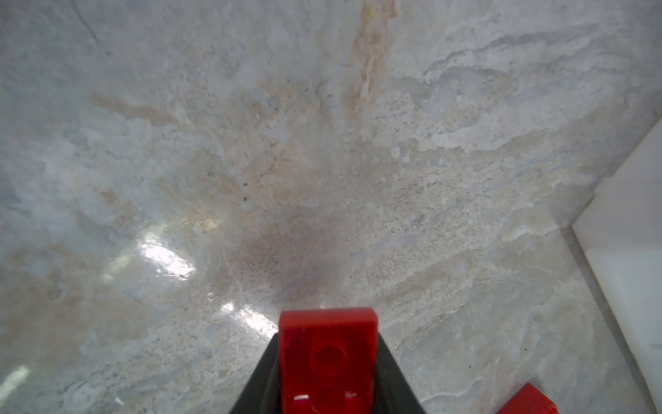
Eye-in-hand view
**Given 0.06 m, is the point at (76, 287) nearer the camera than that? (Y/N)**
N.

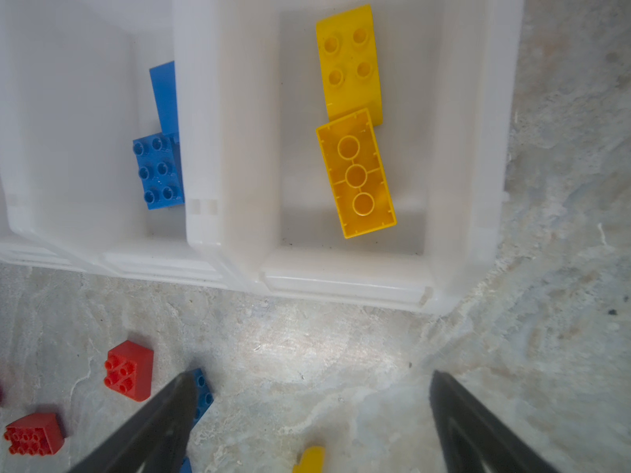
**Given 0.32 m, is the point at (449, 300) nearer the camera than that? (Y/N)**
Y.

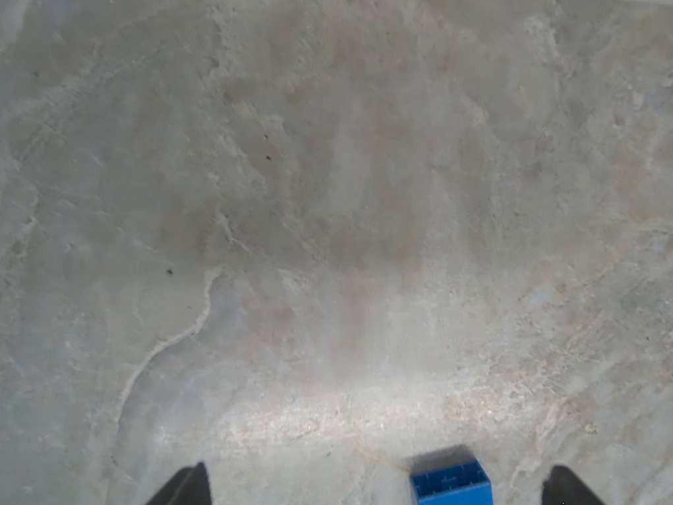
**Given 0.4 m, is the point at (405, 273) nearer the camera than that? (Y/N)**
Y.

